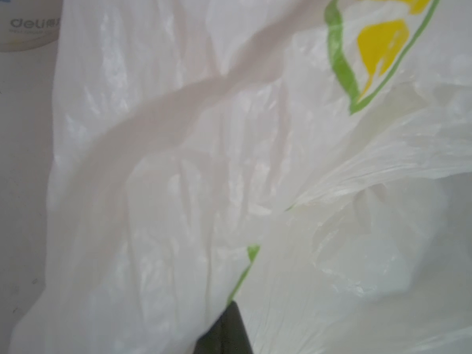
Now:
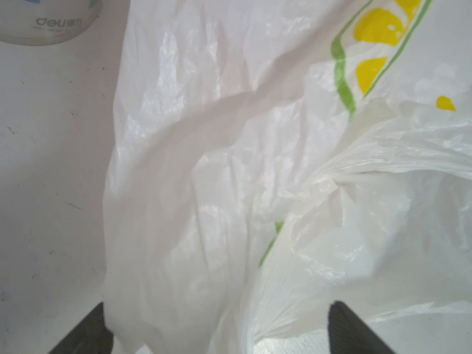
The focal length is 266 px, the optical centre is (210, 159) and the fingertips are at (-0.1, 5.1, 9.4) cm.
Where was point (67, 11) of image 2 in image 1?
[44, 9]
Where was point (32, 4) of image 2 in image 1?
[2, 3]
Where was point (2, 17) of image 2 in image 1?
out of view
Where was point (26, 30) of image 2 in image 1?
[1, 35]
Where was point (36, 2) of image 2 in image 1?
[6, 0]
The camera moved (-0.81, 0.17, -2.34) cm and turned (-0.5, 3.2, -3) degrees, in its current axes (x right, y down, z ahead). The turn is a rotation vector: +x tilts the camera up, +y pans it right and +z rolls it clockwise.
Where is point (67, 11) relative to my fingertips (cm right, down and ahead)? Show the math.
Same point in image 1: (44, 9)
Lens distortion: small
Without the rotation = (44, 9) rotated by (0.5, -3.2, 3) degrees = (30, -9)
Parallax in x = 30 - 67 = -37 px
Pixels from centre = 30 - 210 = -180 px
Depth = (focal length * move right - pixels from centre * move ahead) / parallax = (266 * (-0.81) - (-180) * (-2.34)) / (-37) = (-215.46 - 421.2) / (-37) = -636.66 / (-37) = 17.2 cm
Right of the camera ≈ -9.4 cm
Down from the camera ≈ -9.0 cm
Offset = (right, down, depth) - fingertips = (-9.4, -9.0, 17.2) - (-0.1, 5.1, 9.4) = (-9.3, -14.1, 7.8) cm
Would closing now pinch that exact spot? no
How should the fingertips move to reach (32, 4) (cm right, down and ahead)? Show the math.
Same point in image 1: (2, 3)
Lens distortion: small
Without the rotation = (2, 3) rotated by (0.5, -3.2, 3) degrees = (-15, -19)
Parallax in x = -15 - 32 = -47 px
Pixels from centre = -15 - 210 = -225 px
Depth = (focal length * move right - pixels from centre * move ahead) / parallax = (266 * (-0.81) - (-225) * (-2.34)) / (-47) = (-215.46 - 526.5) / (-47) = -741.96 / (-47) = 15.8 cm
Right of the camera ≈ -10.7 cm
Down from the camera ≈ -8.7 cm
Offset = (right, down, depth) - fingertips = (-10.7, -8.7, 15.8) - (-0.1, 5.1, 9.4) = (-10.6, -13.8, 6.4) cm
Would closing now pinch that exact spot? no
